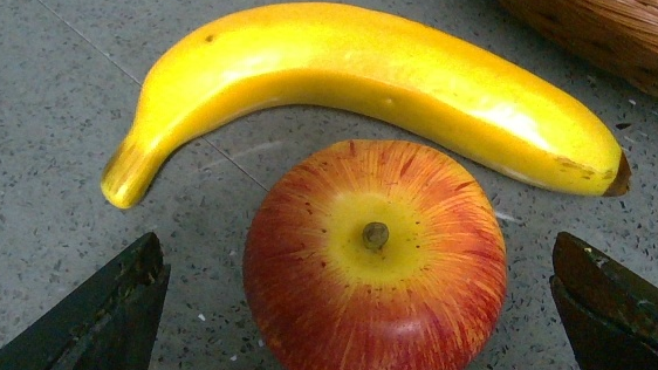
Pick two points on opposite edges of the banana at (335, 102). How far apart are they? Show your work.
Real size ≈ 16.4 cm
Opposite edges: (137, 108), (569, 95)
Size in pixels = √((569 − 137)² + (108 − 95)²) = 432 px
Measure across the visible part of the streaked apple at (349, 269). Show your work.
Real size ≈ 6.4 cm
Opposite edges: (243, 266), (505, 274)
Size in pixels = √((505 − 243)² + (274 − 266)²) = 262 px
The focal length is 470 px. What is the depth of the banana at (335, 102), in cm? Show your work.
Distance = focal length × real size ÷ size in pixels = 470 × 16.4 ÷ 432 = 17.8 cm
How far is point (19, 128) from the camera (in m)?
0.200
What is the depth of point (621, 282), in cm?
8.1
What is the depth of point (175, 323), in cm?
16.5
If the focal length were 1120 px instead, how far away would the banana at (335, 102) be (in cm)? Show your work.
Distance = focal length × real size ÷ size in pixels = 1120 × 16.4 ÷ 432 = 42.5 cm
